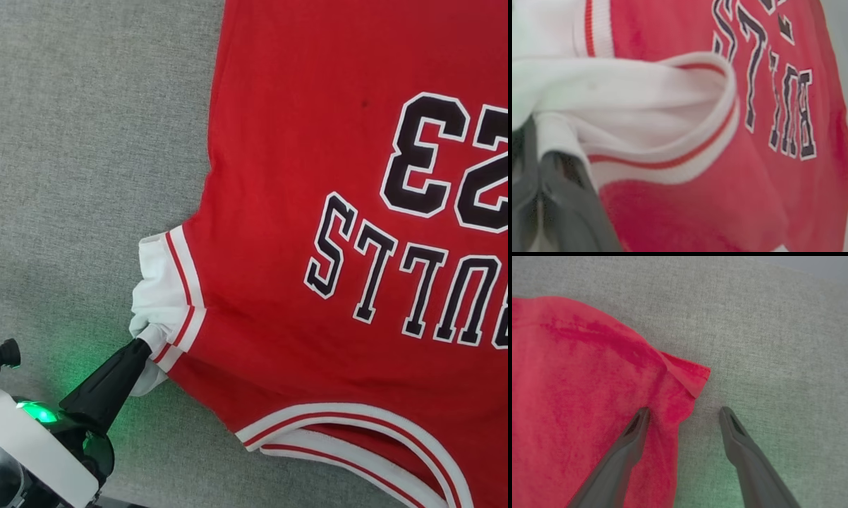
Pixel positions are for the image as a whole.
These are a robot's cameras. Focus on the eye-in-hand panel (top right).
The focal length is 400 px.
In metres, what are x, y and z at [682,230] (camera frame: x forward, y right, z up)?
(0.133, 0.000, -0.031)

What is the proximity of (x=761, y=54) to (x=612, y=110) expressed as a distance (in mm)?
159

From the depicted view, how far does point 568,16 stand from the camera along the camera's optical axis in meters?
0.106

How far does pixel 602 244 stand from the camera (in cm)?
6.6

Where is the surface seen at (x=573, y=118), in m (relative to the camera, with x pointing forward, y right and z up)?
(0.095, -0.024, 0.002)

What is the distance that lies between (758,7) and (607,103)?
0.174m

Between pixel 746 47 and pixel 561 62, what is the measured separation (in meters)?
0.147

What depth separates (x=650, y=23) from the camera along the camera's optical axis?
0.133 metres

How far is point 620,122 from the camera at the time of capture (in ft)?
0.341

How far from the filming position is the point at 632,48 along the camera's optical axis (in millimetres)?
126

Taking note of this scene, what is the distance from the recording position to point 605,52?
117mm

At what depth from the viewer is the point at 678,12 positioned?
0.153 metres

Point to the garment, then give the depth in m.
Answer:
[672,30], 0.145 m

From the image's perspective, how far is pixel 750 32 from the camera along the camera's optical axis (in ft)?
0.761
